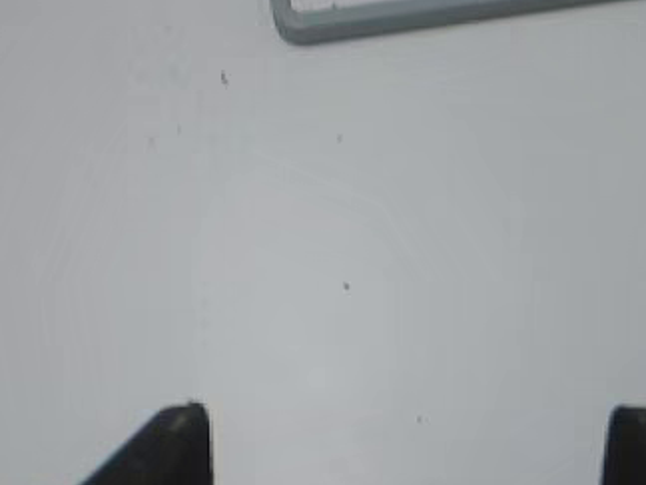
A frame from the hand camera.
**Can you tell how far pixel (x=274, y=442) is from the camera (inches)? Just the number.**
13.1

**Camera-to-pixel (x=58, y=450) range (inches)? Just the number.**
13.3

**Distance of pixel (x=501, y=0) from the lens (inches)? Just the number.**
14.8

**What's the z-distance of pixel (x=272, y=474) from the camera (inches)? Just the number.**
12.9

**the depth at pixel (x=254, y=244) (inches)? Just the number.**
14.1

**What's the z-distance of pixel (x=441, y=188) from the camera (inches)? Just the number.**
14.1

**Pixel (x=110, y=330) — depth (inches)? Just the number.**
13.8

